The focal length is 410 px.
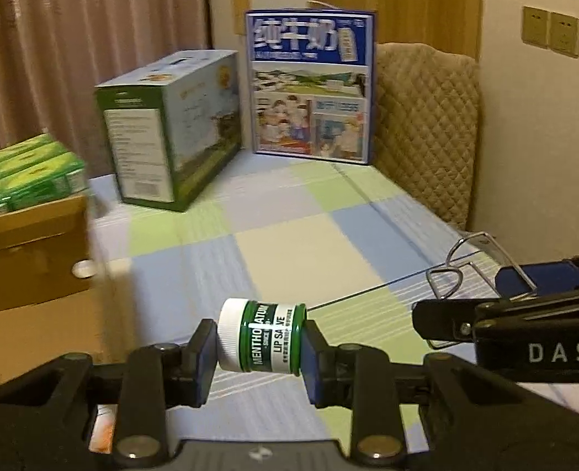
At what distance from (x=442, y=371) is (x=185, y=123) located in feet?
1.886

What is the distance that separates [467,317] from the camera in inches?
6.39

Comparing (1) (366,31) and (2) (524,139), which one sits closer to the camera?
(1) (366,31)

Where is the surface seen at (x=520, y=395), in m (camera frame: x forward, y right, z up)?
(0.072, 0.049, -0.034)

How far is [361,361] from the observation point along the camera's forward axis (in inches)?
3.85

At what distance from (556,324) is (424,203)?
0.942 metres

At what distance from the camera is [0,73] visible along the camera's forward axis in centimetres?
110.2

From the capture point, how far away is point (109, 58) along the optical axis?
131.8cm

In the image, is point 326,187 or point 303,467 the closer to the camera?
point 303,467

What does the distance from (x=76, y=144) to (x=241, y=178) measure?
1074 mm

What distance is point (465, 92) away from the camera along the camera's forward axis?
902 mm

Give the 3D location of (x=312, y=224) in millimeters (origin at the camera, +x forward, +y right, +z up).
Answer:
(603, 33, 17)

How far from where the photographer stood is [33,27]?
3.693 ft

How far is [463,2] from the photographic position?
0.853m

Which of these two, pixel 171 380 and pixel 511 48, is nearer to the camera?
pixel 171 380

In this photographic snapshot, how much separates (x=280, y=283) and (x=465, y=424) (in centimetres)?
43.5

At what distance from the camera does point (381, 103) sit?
0.831 meters

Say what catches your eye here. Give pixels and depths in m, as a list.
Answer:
- green milk carton (172, 131): 0.559 m
- quilted cushion (429, 137): 0.920 m
- small green lip salve jar (261, 344): 0.134 m
- blue milk carton (313, 87): 0.701 m
